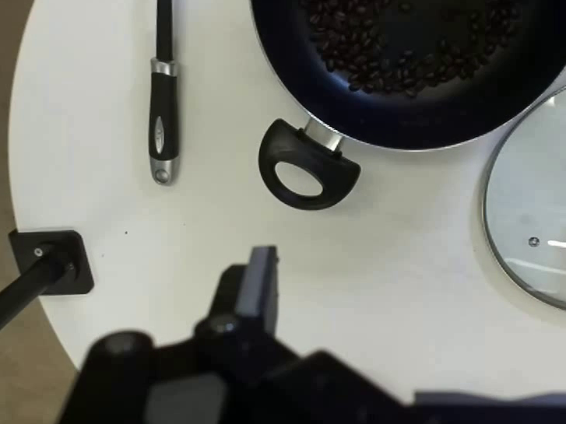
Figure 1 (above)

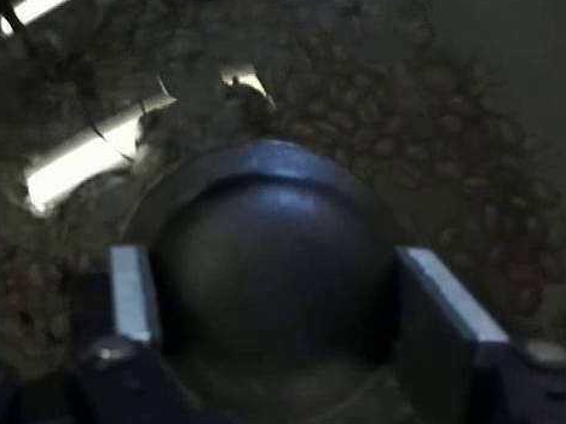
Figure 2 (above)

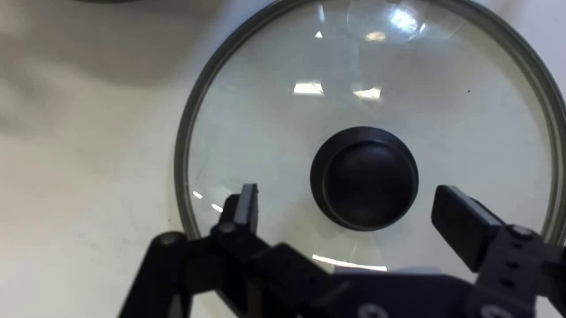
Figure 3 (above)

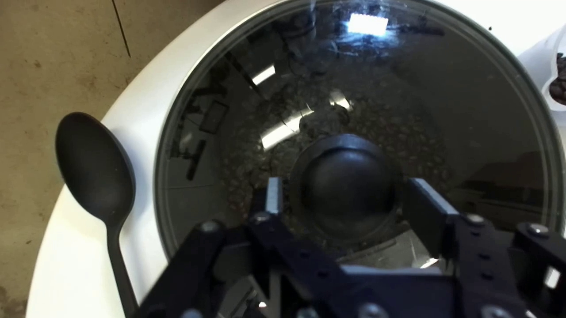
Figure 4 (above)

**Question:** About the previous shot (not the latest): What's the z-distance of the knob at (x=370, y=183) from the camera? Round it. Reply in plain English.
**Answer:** Relative to the camera, the knob at (x=370, y=183) sits at a depth of 0.18 meters.

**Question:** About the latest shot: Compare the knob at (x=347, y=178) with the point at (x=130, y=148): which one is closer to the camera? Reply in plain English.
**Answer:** Looking at the knob at (x=347, y=178) and the point at (x=130, y=148), what sits nearer the lens is the knob at (x=347, y=178).

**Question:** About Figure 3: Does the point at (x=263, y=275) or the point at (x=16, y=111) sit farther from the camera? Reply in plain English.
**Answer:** When the point at (x=263, y=275) and the point at (x=16, y=111) are compared by camera distance, the farther is the point at (x=16, y=111).

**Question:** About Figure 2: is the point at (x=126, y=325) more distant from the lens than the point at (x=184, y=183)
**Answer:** No.

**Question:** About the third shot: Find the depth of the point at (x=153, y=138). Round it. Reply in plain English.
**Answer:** The point at (x=153, y=138) sits 0.24 meters from the camera.

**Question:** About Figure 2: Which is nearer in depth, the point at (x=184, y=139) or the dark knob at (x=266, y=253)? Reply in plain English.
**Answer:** Between the point at (x=184, y=139) and the dark knob at (x=266, y=253), the lens is nearest to the dark knob at (x=266, y=253).

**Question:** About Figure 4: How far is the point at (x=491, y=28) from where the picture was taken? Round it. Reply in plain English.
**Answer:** The estimated depth of the point at (x=491, y=28) from the camera is 0.29 meters.

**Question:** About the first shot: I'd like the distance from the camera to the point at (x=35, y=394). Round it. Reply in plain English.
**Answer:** Along the camera's viewing axis, the point at (x=35, y=394) is 1.88 meters out.

